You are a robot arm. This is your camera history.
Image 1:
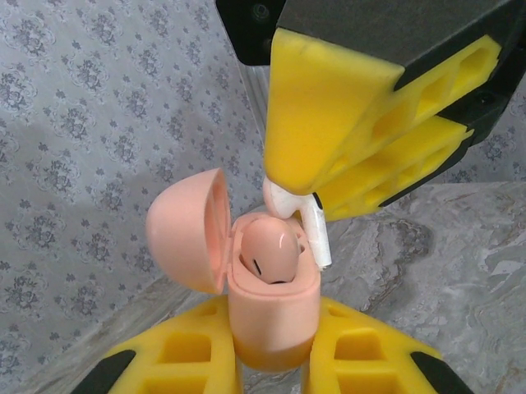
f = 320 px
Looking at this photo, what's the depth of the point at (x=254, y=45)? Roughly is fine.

6 inches

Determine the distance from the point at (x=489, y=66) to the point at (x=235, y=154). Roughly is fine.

28 inches

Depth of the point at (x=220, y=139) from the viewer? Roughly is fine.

29 inches

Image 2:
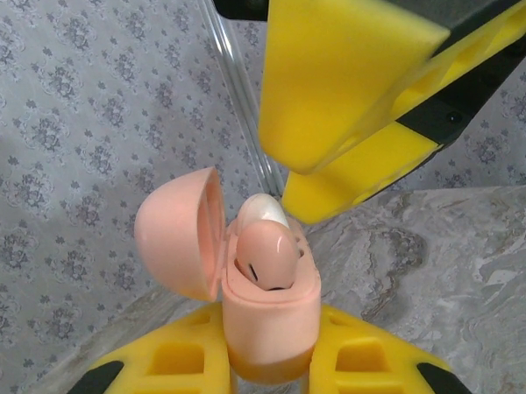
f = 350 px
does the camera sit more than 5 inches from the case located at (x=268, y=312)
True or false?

false

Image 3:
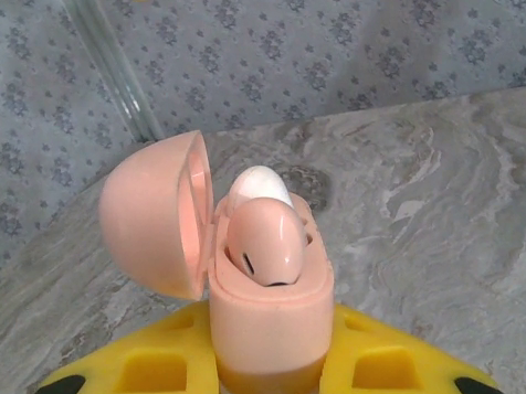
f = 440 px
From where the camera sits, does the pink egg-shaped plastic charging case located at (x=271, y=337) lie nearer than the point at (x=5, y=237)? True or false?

true

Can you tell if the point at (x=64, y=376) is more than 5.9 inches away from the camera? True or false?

false

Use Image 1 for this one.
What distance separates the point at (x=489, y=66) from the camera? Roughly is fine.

3 inches

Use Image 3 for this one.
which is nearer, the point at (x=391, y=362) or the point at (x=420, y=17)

the point at (x=391, y=362)

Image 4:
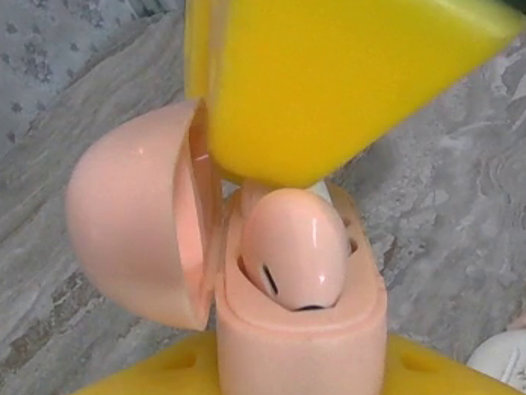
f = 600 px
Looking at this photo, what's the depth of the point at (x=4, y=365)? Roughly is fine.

15 inches

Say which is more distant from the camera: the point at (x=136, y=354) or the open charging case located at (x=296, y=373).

the point at (x=136, y=354)

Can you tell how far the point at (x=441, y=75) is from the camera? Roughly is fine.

3 inches

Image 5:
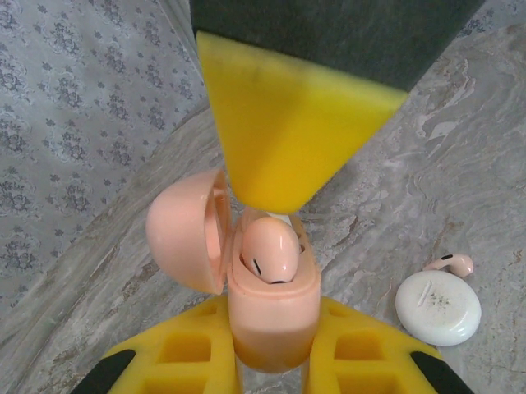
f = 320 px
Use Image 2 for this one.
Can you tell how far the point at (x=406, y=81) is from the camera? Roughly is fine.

2 inches

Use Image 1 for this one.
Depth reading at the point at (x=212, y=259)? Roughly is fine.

3 inches

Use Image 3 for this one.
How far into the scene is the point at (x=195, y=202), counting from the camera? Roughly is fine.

3 inches

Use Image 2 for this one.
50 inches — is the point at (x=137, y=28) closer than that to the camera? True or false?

true

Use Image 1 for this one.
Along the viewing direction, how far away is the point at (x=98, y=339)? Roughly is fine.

18 inches

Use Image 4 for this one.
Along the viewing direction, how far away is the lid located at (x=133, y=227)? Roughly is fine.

3 inches

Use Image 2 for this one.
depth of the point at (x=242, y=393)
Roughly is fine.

13 inches

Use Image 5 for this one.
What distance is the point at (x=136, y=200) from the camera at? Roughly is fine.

20 inches

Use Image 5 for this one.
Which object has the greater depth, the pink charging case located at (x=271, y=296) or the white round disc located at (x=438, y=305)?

the white round disc

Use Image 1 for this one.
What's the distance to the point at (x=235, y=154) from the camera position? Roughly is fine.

30 inches

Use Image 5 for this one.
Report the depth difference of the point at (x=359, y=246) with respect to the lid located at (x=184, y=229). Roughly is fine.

9 inches

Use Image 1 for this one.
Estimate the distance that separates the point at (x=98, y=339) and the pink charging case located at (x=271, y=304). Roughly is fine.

20 inches

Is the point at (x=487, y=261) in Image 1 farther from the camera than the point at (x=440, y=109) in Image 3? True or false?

false

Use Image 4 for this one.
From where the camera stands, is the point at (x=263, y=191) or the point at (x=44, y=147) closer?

the point at (x=263, y=191)

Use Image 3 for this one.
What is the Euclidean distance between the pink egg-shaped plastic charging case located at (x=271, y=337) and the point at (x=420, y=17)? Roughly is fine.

24 inches

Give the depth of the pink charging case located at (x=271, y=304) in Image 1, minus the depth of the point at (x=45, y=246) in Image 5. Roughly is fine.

-17 inches

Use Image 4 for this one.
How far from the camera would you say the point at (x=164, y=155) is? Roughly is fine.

3 inches

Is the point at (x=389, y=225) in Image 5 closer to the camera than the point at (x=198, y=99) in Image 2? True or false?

true

